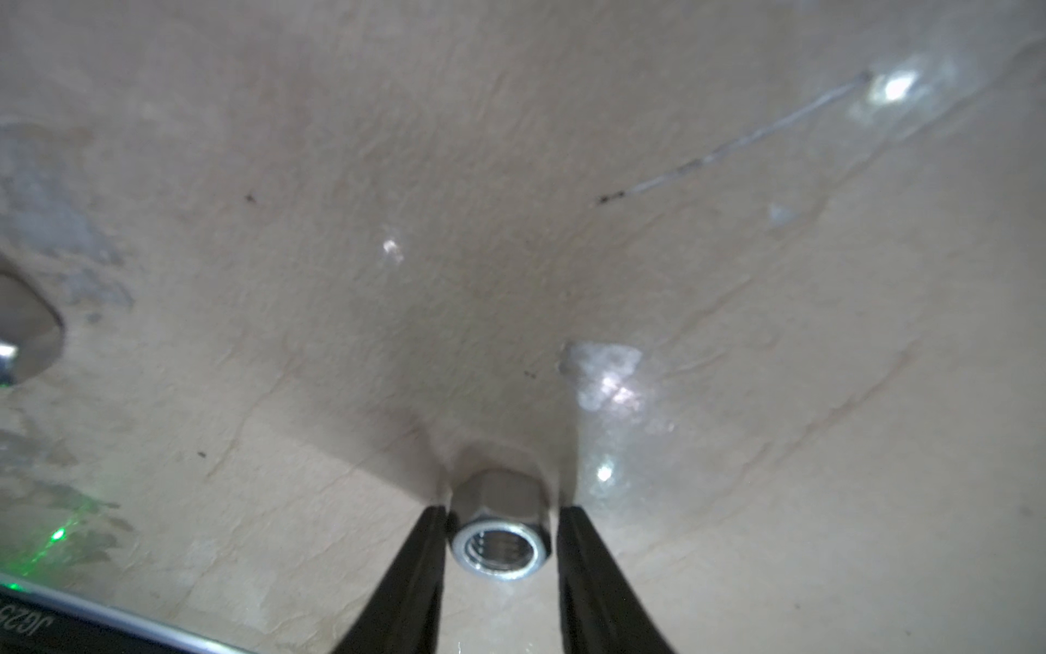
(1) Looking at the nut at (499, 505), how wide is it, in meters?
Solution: Somewhere near 0.022 m.
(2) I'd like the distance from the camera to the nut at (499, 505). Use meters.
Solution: Roughly 0.082 m from the viewpoint.
